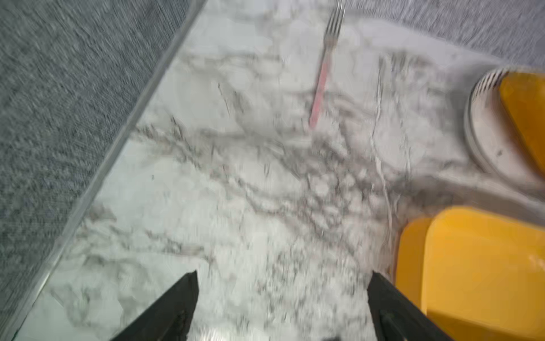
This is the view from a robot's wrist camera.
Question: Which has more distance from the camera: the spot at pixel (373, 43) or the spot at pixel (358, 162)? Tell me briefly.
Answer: Looks like the spot at pixel (373, 43).

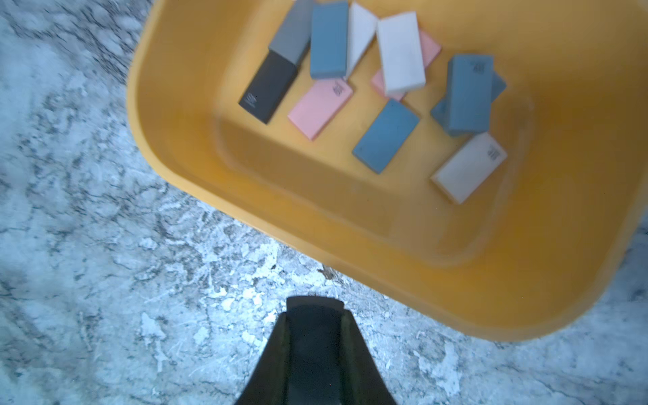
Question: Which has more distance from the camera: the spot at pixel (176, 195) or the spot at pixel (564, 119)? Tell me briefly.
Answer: Looks like the spot at pixel (176, 195).

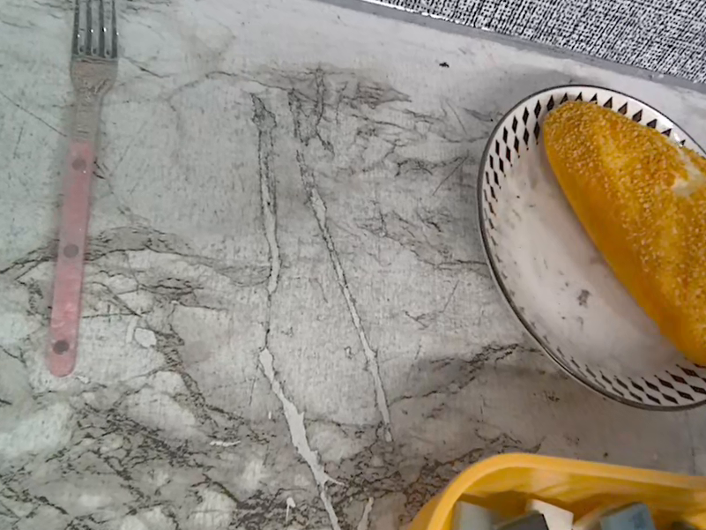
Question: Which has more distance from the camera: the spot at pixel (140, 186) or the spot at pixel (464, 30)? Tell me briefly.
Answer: Looks like the spot at pixel (464, 30).

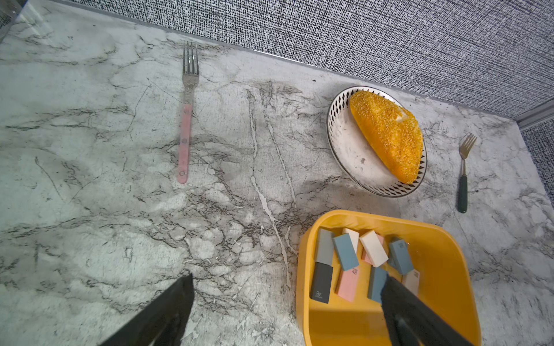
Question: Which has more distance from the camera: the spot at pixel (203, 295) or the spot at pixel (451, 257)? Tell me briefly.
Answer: Looks like the spot at pixel (451, 257).

